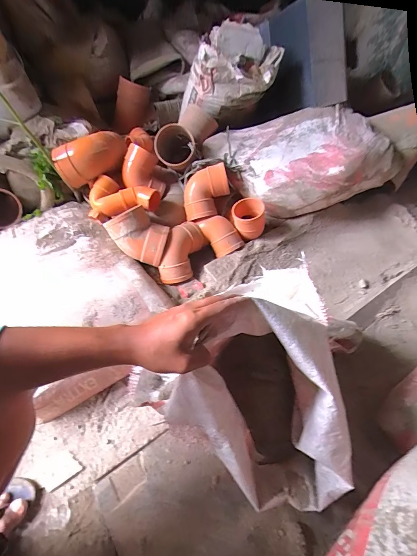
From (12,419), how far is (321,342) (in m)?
0.419

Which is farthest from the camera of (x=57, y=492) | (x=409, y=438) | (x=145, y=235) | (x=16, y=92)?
(x=16, y=92)

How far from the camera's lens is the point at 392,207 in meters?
1.080

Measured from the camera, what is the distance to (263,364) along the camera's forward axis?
624 millimetres

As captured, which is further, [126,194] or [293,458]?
[126,194]

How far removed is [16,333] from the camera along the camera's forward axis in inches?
13.75

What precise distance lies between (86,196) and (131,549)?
2.979 feet

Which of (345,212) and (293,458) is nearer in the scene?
(293,458)

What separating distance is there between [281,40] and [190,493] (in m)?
1.283

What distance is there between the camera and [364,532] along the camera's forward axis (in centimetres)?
39.7

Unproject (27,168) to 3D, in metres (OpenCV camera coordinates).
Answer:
(-0.531, -0.320, 0.907)

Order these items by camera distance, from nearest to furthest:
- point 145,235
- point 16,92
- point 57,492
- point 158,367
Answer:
point 158,367, point 57,492, point 145,235, point 16,92

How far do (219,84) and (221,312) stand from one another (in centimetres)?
88.2

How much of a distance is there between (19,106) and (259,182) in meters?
0.774

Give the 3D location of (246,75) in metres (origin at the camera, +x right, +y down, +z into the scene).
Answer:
(0.118, -0.636, 0.972)

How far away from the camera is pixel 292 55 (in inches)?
42.13

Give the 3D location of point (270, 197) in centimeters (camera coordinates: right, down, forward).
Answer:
(18.2, -23.6, 90.9)

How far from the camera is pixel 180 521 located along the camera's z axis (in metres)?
0.557

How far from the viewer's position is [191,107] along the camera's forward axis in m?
1.013

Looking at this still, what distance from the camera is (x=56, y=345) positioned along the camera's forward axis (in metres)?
0.345

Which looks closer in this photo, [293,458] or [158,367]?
[158,367]

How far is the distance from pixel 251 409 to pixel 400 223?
0.820 metres

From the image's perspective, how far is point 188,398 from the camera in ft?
1.430
